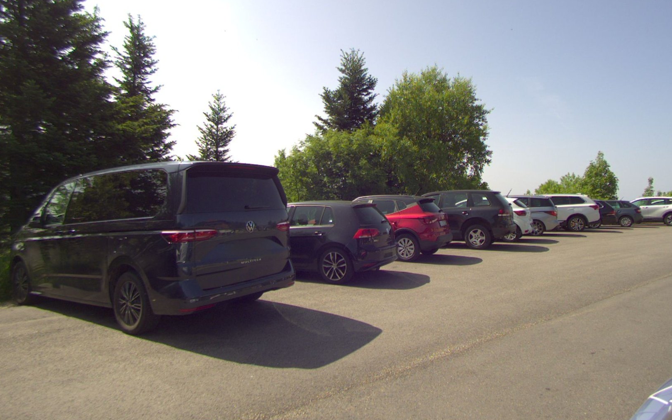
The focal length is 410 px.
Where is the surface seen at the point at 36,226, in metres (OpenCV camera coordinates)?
(-4.30, 0.22, 5.89)

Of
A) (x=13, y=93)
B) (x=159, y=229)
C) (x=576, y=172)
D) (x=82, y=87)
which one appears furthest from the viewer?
(x=576, y=172)

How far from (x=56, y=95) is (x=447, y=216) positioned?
32.0ft

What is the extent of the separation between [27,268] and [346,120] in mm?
17041

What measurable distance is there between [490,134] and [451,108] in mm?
4063

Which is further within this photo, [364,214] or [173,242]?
[364,214]

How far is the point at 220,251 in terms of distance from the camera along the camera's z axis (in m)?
4.52

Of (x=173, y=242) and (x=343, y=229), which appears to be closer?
(x=173, y=242)

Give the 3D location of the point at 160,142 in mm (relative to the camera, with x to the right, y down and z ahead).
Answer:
(-7312, -2719, 16989)

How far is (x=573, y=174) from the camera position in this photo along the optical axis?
111ft

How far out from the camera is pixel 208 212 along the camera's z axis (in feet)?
14.4

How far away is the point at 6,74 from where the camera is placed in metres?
8.84

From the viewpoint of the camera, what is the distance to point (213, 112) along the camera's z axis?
68.5 ft

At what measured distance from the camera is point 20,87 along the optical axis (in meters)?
8.04

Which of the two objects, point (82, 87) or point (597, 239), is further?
point (597, 239)

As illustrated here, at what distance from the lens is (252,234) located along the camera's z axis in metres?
4.83

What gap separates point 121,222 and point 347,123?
19526 millimetres

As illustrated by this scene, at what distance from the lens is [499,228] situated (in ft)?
38.5

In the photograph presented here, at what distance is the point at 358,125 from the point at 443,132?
520 cm

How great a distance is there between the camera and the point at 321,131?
860 inches

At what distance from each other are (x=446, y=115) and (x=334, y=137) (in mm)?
7487

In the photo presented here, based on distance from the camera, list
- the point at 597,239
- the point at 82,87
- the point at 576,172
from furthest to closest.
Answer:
the point at 576,172 → the point at 597,239 → the point at 82,87

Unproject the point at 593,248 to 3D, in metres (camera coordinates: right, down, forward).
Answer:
(7.24, 1.04, 11.71)
